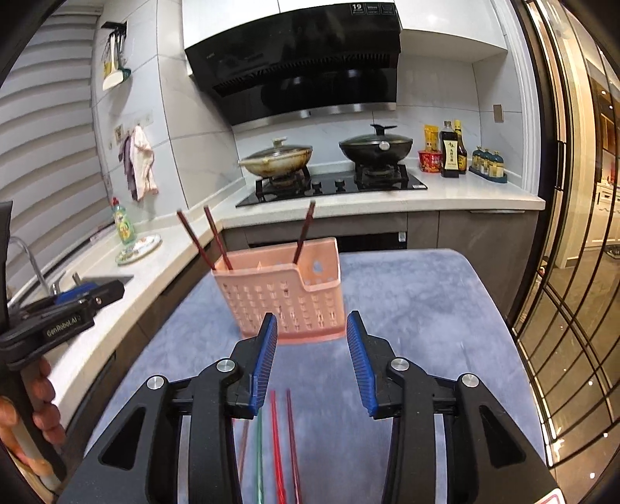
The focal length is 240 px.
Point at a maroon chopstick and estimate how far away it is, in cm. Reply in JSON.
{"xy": [207, 212], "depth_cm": 37.3}
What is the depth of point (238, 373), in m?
0.074
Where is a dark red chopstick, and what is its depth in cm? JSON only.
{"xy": [179, 214], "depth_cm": 29.3}
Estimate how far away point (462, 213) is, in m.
0.725
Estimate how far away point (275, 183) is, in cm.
105.6
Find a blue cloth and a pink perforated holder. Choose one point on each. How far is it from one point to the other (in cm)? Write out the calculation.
Blue cloth: at (425, 301), depth ≈ 40.2 cm
Pink perforated holder: at (302, 294), depth ≈ 33.4 cm
Gap across the image ≈ 22.3 cm
Depth gap = 40.2 − 33.4 = 6.8 cm
Distance = √(gap across the image² + depth gap²) = √(22.3² + 6.8²) = 23.3 cm
